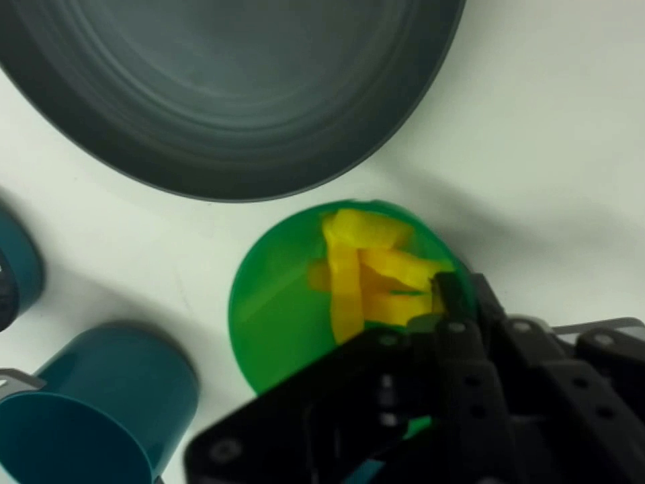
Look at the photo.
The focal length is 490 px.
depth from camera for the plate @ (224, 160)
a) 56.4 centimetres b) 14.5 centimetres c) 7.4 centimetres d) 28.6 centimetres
d
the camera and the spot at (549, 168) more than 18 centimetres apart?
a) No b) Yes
b
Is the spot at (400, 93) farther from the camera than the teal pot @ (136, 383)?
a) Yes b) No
b
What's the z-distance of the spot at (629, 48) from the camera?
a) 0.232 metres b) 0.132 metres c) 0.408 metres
a
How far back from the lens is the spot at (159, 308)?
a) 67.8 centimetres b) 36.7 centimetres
b
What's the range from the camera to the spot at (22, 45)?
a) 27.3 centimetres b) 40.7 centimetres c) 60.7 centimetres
a
